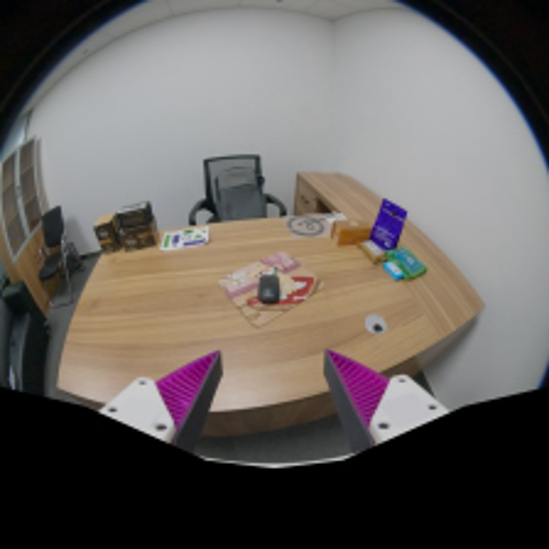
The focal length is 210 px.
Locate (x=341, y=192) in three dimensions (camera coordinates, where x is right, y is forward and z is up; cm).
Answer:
(43.1, 126.7, 52.2)

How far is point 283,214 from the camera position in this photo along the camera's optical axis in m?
1.361

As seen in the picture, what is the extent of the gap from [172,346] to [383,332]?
545mm

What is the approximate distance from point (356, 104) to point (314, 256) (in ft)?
4.859

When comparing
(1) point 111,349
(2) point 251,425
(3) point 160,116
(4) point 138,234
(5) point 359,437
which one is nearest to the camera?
(5) point 359,437

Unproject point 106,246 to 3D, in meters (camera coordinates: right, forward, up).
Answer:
(-0.698, 0.676, 0.112)

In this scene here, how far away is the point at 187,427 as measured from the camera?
71 mm

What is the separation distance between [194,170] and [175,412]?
1.964 metres

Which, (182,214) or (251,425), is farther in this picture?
(182,214)

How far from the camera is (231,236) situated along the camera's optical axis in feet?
2.657

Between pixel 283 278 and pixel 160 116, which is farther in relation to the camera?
pixel 160 116

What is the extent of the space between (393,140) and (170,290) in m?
1.485

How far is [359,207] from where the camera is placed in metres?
1.114

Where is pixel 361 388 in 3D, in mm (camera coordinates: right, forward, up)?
(48, 99, -64)

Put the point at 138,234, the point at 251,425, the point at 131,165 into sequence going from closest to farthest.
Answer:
the point at 251,425 < the point at 138,234 < the point at 131,165

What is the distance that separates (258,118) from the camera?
1470 mm

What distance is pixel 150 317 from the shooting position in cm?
50.7

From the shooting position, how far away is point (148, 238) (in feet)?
2.352

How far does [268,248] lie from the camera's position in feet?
2.498

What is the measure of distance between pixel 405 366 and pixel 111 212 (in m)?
2.479

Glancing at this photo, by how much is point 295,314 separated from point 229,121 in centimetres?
169.6

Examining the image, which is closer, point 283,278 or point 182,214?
point 283,278

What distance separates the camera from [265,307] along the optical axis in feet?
1.839
